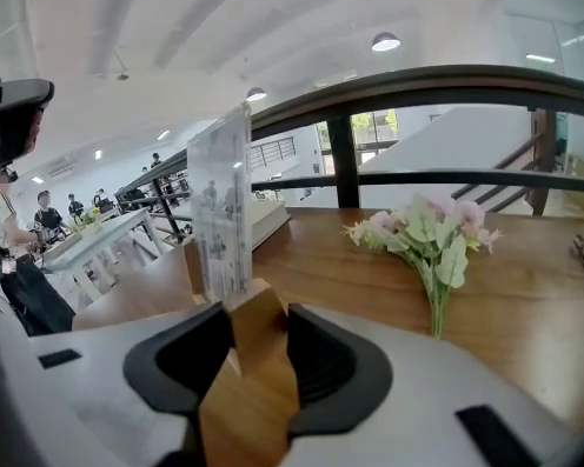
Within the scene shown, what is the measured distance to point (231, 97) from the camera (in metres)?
4.222

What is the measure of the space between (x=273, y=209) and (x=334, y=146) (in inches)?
9.01

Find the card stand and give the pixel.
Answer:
(220, 207)

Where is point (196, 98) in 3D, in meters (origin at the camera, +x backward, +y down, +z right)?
(-3.518, -3.611, -2.463)

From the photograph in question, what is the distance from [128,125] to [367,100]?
15.872 ft

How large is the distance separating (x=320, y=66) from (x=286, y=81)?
4.345 feet

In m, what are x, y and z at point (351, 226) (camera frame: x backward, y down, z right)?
(-0.356, -0.013, 0.119)

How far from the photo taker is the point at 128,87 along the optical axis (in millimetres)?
2189

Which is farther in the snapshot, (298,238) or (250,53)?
(250,53)

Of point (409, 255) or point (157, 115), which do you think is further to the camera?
point (157, 115)

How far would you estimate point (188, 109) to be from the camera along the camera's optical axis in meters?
3.497

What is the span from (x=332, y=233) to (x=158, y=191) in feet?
4.639

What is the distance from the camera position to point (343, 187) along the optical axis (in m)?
0.471

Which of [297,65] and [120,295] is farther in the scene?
[297,65]

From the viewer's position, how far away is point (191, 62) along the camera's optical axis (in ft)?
9.159

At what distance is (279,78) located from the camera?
4.694m

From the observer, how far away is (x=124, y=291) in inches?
11.59

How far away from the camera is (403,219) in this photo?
0.240 meters
